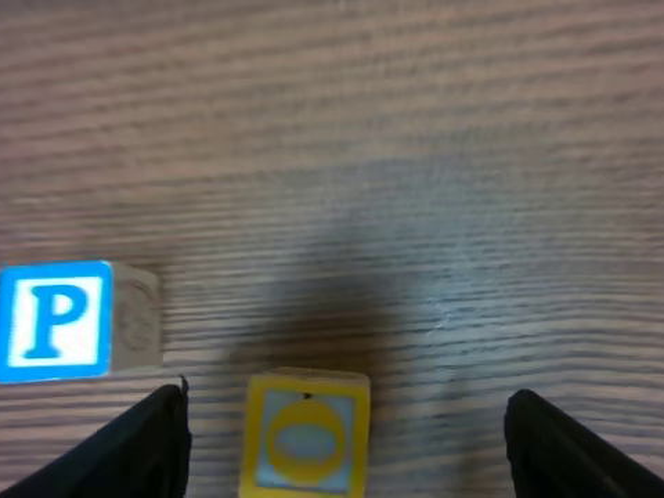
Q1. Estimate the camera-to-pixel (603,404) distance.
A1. 13.1 centimetres

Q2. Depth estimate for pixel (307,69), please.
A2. 15.9 centimetres

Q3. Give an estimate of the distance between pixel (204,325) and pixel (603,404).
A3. 12.6 centimetres

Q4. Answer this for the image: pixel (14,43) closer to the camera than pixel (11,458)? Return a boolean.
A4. False

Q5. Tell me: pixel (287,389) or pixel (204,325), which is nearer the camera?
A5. Pixel (287,389)

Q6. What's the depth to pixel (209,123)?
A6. 15.8 centimetres

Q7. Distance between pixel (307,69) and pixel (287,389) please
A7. 11.0 centimetres

